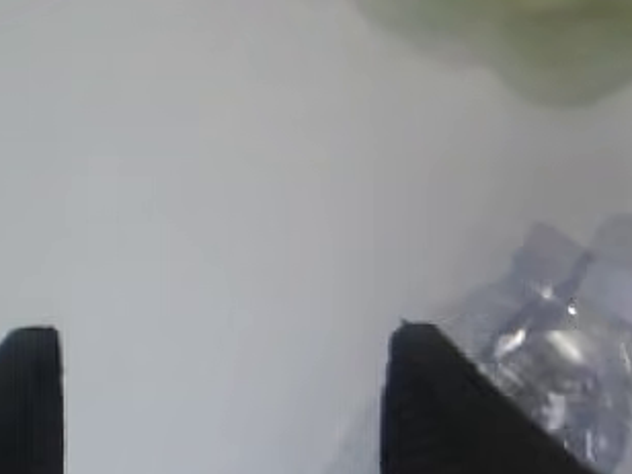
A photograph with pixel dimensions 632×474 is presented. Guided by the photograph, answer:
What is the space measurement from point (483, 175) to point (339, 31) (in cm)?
8.3

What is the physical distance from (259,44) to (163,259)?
0.323 feet

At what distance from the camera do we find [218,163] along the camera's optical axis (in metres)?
0.415

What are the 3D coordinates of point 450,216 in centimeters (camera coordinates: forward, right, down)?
(41.9, 5.4, -0.9)

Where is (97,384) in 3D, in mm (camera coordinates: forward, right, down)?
(412, -89, 60)

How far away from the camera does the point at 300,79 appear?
41.7cm

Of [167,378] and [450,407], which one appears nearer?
[450,407]

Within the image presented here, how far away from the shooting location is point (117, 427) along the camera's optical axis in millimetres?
412

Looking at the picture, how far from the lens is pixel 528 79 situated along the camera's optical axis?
0.422 m

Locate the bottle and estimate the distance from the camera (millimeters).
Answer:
(563, 331), 421 millimeters

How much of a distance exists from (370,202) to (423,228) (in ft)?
0.078

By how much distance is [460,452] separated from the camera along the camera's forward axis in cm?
9.4

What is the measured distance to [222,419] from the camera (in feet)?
1.360

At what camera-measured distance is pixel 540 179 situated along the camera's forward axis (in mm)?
422

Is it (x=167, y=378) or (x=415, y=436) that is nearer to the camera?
(x=415, y=436)

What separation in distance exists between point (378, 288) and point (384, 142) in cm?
5.9

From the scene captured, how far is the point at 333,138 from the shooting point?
41.8cm
